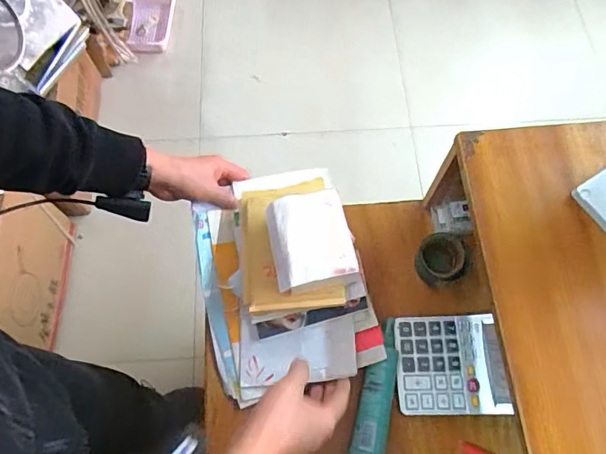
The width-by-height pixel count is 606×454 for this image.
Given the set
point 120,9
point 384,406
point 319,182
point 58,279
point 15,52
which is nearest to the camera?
point 384,406

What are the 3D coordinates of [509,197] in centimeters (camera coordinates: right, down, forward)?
(24.5, -3.5, 54.1)

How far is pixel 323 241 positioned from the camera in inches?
22.75

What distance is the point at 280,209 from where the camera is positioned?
1.949ft

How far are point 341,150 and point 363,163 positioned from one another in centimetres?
9.8

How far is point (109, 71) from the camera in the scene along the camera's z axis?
1959 mm

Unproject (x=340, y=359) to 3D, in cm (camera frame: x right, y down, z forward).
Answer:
(5.0, 18.1, 62.0)

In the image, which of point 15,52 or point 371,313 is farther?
point 15,52

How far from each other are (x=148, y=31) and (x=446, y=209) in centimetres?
180.5

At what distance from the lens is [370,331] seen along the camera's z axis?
2.102 feet

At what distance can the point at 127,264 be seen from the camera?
1604 mm

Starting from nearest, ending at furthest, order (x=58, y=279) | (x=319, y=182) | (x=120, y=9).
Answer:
(x=319, y=182)
(x=58, y=279)
(x=120, y=9)

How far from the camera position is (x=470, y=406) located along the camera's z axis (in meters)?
0.61

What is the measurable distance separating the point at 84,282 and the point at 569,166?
151.2 cm

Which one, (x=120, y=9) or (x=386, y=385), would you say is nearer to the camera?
(x=386, y=385)

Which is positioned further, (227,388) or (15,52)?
(15,52)

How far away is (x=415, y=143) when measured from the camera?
5.558 ft

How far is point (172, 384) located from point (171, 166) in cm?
95.3

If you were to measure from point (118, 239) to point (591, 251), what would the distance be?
4.813 feet

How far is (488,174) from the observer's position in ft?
1.79

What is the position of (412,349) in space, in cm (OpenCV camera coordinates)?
(15.6, 17.5, 65.1)

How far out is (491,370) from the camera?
24.79 inches

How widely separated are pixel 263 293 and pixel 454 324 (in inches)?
10.84
